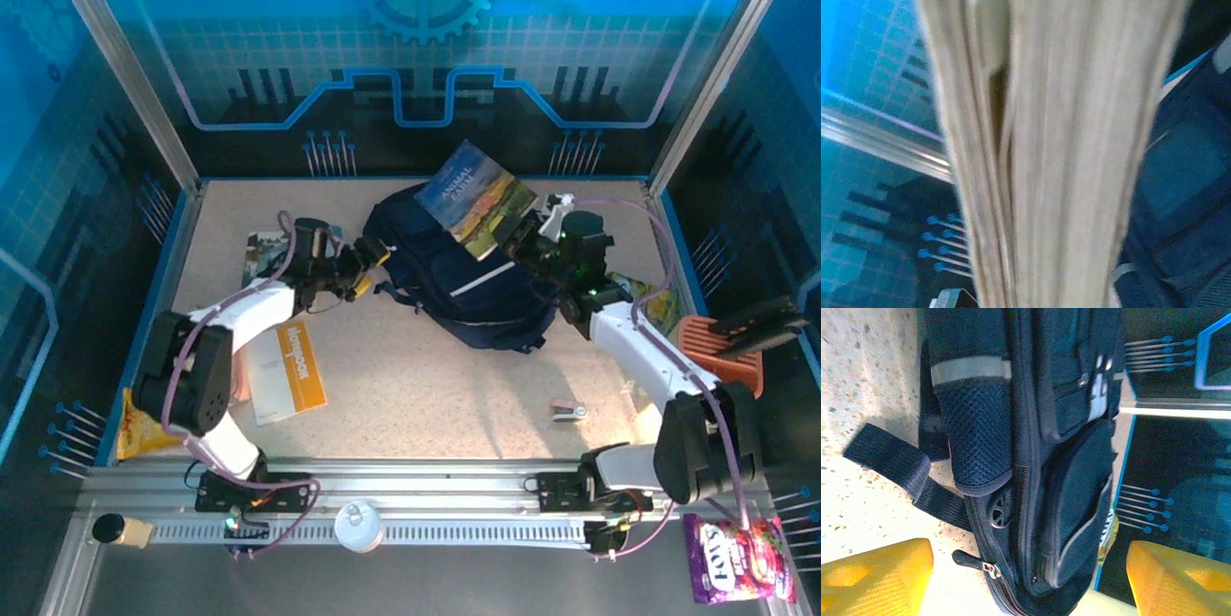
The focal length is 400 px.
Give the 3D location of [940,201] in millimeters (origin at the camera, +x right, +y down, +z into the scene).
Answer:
(-184, 103, 866)

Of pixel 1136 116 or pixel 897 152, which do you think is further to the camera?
pixel 897 152

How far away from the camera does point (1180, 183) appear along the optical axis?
34.0 centimetres

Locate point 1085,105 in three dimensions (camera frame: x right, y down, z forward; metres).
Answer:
(0.007, -0.005, 0.047)

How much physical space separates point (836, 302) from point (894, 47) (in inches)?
17.92

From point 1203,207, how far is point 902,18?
45.5 centimetres

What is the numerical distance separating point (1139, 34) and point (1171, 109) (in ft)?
1.195

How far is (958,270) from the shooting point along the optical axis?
2.726 feet

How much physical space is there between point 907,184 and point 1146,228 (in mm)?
611

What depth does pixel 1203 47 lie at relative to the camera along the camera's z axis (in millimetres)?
493

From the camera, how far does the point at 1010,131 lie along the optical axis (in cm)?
4.8

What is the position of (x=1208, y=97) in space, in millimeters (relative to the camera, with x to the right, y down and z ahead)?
(162, -51, 354)

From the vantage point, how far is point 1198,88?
0.366 metres

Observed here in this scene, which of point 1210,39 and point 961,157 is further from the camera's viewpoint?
point 1210,39

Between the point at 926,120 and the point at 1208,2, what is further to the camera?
the point at 926,120

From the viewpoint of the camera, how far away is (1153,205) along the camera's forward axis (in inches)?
13.95

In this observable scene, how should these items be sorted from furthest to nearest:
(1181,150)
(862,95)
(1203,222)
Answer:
(862,95), (1181,150), (1203,222)

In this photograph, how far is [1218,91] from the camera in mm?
346

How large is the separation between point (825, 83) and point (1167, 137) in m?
0.608

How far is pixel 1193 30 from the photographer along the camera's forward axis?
47.8cm

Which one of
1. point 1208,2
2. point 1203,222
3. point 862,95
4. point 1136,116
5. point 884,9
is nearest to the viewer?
point 1136,116

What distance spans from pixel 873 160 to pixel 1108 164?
844 millimetres

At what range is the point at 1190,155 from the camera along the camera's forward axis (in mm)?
343
